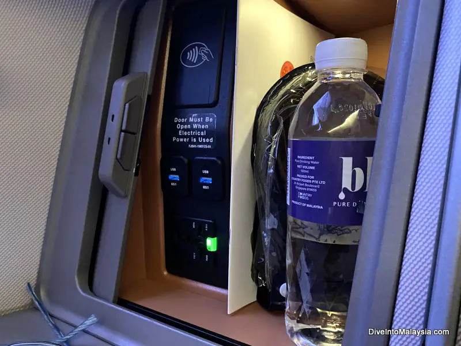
Prompt: Tell me how far into the scene the grey plastic clip seen at x=122, y=132 sits, measured from the camera. A rough figure will do. Reply in plain English.
Response: About 40 cm.

Prompt: Distance from the grey plastic clip seen at x=122, y=132 to the white bottle cap seen at x=341, y=53? A rough figure will do. Reply in plain English.
Response: Best guess: 17 cm.

Prompt: What's the length of the vector from the bottle neck seen at x=340, y=74 to the black plastic wrapped package seen at x=277, y=179? A rough figure will do. Reply in plain English.
Response: ~8 cm

Prompt: What is the distance between the blue bottle label seen at x=329, y=180 and the spot at x=24, y=254, measured point to point? A rough figure will do. Reply in plain English.
Response: About 25 cm, straight-line.

Prompt: The black plastic wrapped package seen at x=277, y=179 and the blue bottle label seen at x=329, y=180: which one is nearer to the camera? Reply in plain English.
Response: The blue bottle label, I think.

Prompt: What is the distance between the camera and the spot at x=264, y=79? A rough figure will do. Reply in plain English.
Response: It's roughly 38 cm from the lens.

